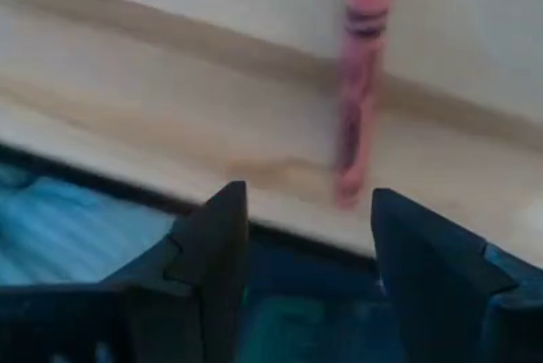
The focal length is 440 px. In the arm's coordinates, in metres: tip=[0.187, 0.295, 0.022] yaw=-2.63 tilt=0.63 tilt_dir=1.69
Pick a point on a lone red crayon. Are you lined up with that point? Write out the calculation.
Lone red crayon: at (360, 45)
Where the gripper would land if lowered vertically: (342, 123)
Offset right in the picture ≈ 0.001 m
Offset up in the picture ≈ 0.029 m
Picture right, in the arm's axes = (cos(yaw), sin(yaw)) = (cos(-2.63), sin(-2.63)) = (-0.872, -0.490)
Picture up, in the arm's axes = (-sin(yaw), cos(yaw)) = (0.490, -0.872)
Move = offset right * picture right + offset up * picture up = 0.001 * (-0.872, -0.490) + 0.029 * (0.490, -0.872) = (0.013, -0.026) m
Goal = tip + move = (0.187, 0.295) + (0.013, -0.026) = (0.200, 0.269) m
Distance to move = sqrt(0.013^2 + (-0.026)^2) = 0.029 m
Lined up (within 0.02 m)? 0.029 >= 0.02, so no
